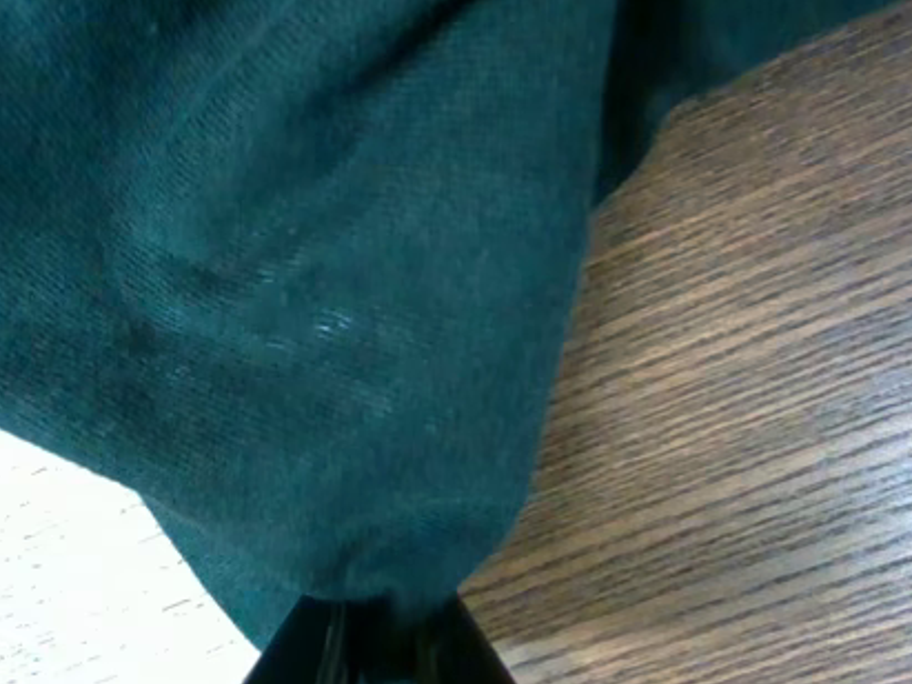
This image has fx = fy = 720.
> Say the move that gets the fingers lined up with the cloth at (216, 174). No need to be exact. Reply in plain English.
Move the gripper 1 in to the left and 2 in up.
